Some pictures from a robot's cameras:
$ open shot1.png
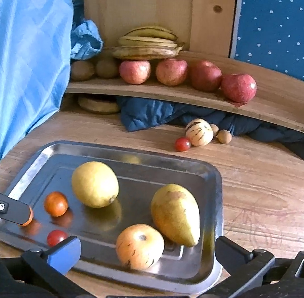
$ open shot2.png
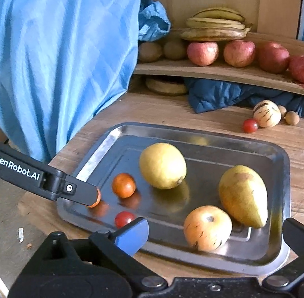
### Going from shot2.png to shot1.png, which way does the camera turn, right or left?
right

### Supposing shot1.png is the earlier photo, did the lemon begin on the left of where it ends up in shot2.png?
yes

